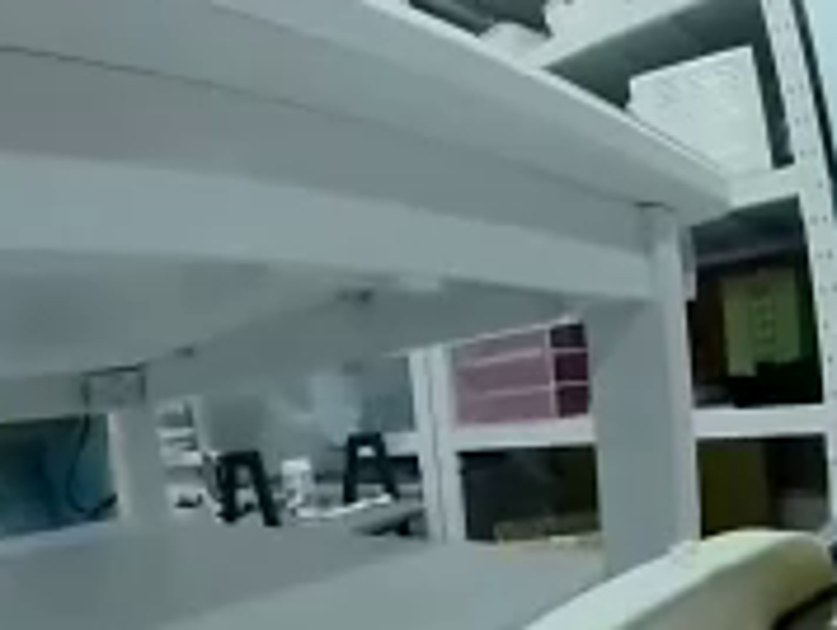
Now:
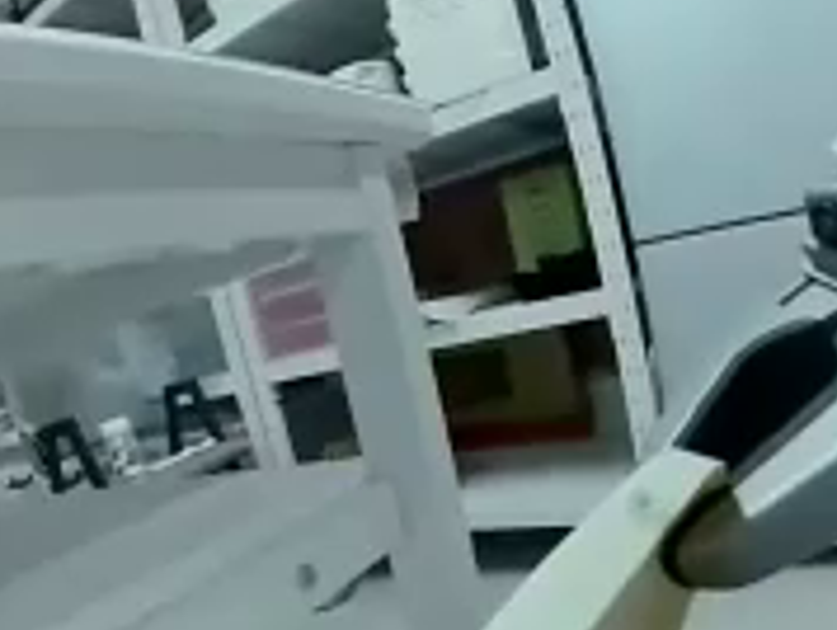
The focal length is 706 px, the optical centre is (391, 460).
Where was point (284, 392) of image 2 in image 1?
[465, 462]
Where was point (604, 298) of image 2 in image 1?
[822, 414]
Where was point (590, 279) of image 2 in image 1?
[810, 392]
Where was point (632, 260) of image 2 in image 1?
out of view
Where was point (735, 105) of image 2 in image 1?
out of view
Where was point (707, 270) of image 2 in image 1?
out of view
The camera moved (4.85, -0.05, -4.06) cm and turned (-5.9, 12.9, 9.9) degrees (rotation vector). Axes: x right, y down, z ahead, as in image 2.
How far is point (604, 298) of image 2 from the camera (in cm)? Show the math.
Same point in image 1: (822, 414)
Lens distortion: too large to triangulate
Depth ≈ 133.1 cm
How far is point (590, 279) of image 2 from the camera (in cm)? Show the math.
Same point in image 1: (810, 392)
Lens distortion: too large to triangulate
Depth ≈ 139.1 cm
